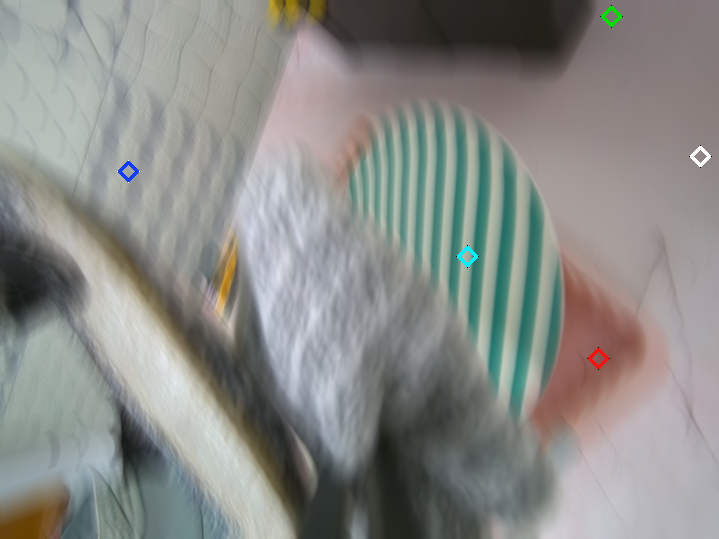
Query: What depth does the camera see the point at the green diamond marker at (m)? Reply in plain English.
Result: 0.262 m or so.
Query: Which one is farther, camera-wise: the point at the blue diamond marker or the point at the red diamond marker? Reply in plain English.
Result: The point at the blue diamond marker, it's more distant.
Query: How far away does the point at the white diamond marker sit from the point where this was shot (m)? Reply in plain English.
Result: About 0.213 m.
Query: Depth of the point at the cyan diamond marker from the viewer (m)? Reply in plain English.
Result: It's about 0.234 m away.
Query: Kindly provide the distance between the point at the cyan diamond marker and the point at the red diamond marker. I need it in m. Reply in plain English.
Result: ~0.115 m
